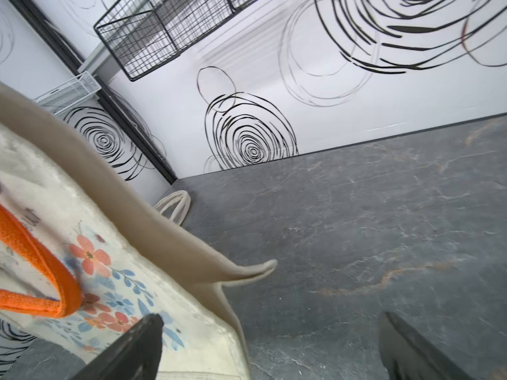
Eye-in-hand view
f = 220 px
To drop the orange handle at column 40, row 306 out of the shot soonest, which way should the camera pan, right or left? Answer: Right
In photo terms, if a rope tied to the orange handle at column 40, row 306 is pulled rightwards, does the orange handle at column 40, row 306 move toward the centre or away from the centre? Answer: Toward the centre
